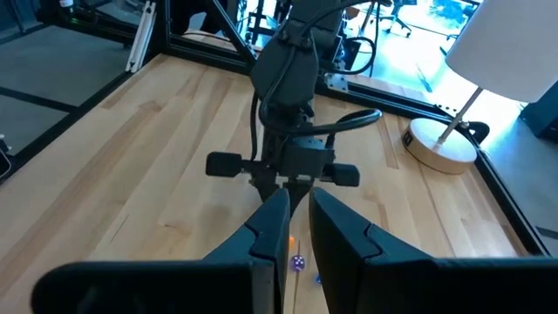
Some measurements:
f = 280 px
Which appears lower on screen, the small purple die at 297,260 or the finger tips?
the small purple die at 297,260

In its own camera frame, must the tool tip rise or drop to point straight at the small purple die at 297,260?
down

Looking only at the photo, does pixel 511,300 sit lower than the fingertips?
yes

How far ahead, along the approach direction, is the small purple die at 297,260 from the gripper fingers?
17.4 cm

